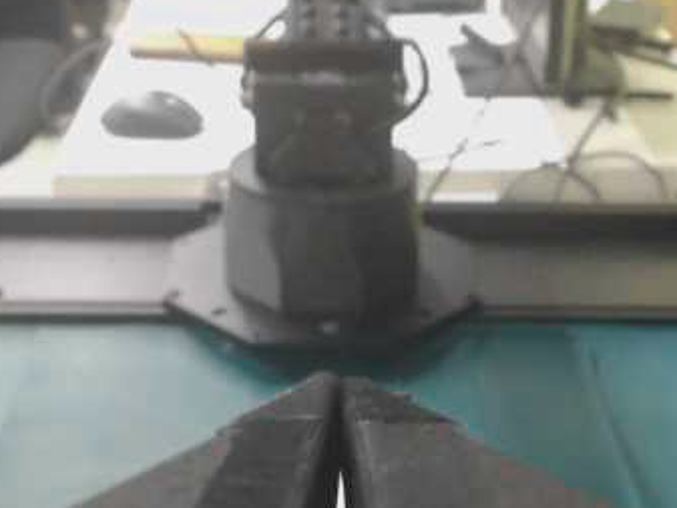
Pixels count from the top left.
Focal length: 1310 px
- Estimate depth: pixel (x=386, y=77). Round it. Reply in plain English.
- Pixel (x=386, y=77) is at a depth of 68 cm.
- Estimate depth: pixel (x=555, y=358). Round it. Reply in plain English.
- Pixel (x=555, y=358) is at a depth of 74 cm.
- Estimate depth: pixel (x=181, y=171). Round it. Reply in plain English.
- Pixel (x=181, y=171) is at a depth of 130 cm.
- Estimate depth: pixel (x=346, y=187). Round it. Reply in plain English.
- Pixel (x=346, y=187) is at a depth of 71 cm.
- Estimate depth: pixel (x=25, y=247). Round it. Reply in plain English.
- Pixel (x=25, y=247) is at a depth of 85 cm.
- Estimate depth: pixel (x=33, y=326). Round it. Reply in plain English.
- Pixel (x=33, y=326) is at a depth of 75 cm.
